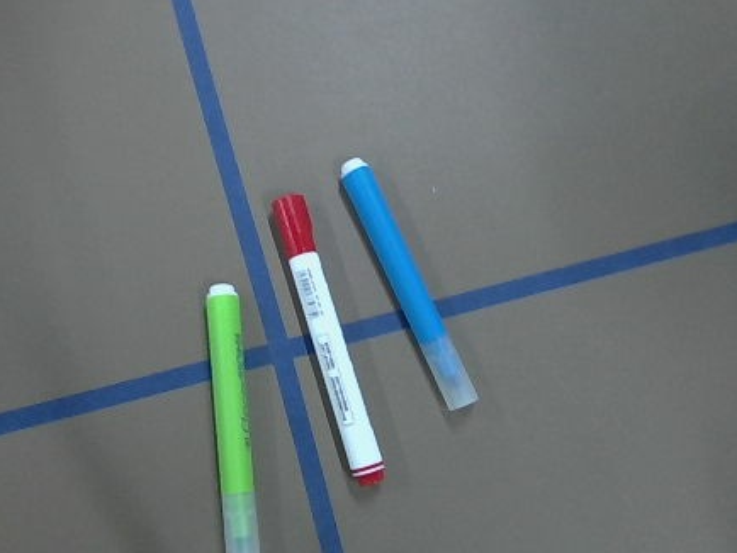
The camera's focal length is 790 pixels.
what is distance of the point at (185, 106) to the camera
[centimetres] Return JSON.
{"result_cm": 40.8}
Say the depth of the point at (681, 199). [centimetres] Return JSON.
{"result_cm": 43.2}
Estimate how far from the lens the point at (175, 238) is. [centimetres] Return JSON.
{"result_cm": 39.4}
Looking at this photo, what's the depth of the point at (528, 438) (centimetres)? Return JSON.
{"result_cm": 39.7}
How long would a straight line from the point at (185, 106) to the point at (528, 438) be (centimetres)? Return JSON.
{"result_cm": 24.4}
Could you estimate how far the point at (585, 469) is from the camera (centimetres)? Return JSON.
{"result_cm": 39.7}
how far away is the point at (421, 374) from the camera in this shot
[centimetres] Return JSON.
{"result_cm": 39.6}
